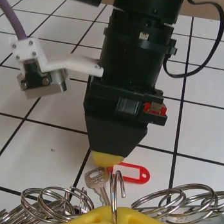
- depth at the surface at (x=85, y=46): 48 cm
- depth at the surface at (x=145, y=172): 28 cm
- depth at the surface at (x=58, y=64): 22 cm
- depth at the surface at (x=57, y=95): 38 cm
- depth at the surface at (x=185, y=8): 61 cm
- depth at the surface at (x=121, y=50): 21 cm
